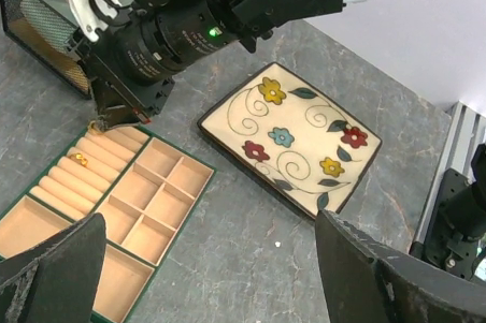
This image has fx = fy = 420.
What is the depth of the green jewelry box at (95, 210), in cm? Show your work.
Actual size ≈ 15.4 cm
Edge pixels: (38, 177), (167, 253)
Apparent size = √((167 - 38)² + (253 - 177)²) = 150 px
Distance from the camera = focal length · actual size / apparent size = 420 · 15.4 / 150 = 43.1 cm
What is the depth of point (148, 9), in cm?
30.4
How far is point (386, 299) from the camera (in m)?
0.087
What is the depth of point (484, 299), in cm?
7.2
